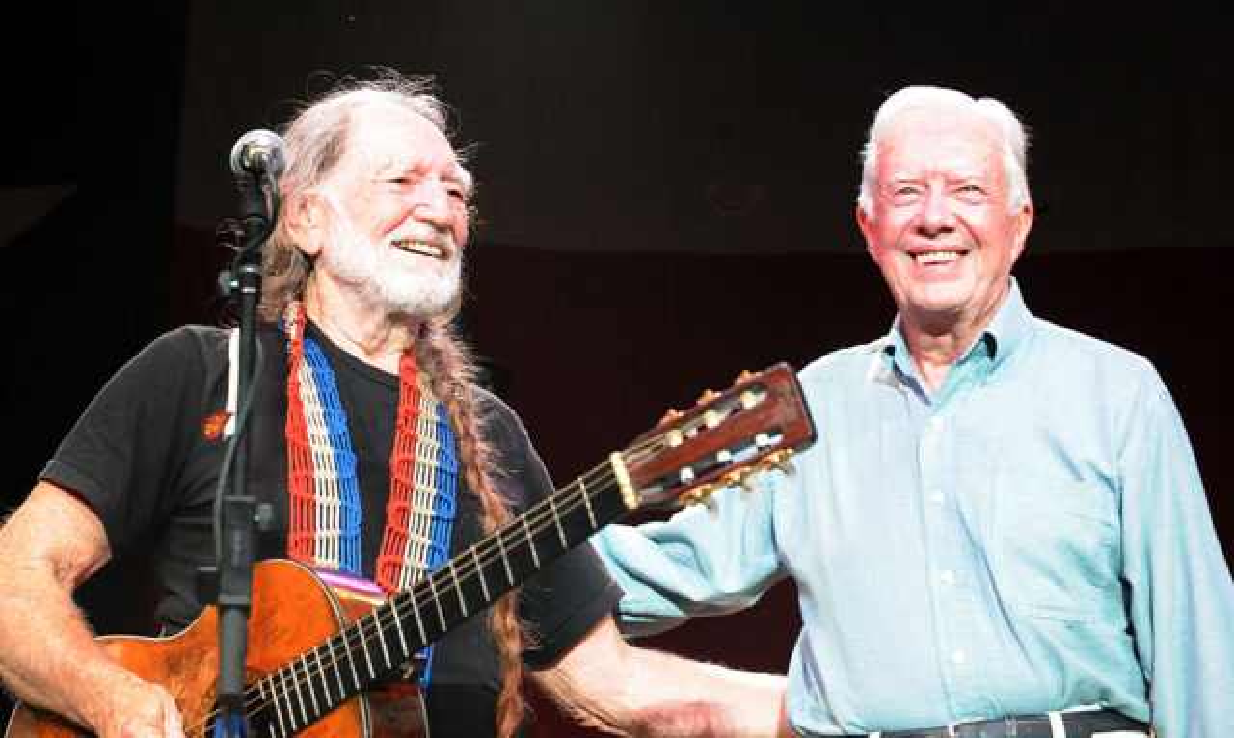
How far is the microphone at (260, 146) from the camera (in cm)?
226.2
